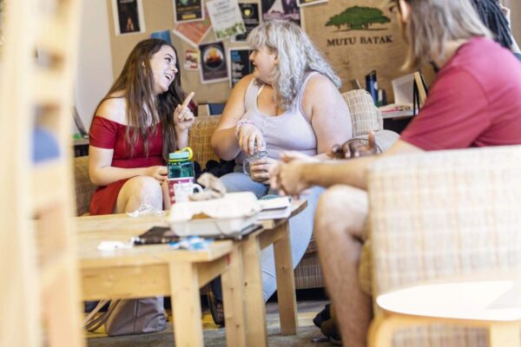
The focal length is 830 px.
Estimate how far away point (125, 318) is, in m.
3.230
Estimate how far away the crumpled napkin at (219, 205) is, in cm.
203.5
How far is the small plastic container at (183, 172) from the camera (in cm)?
291.6
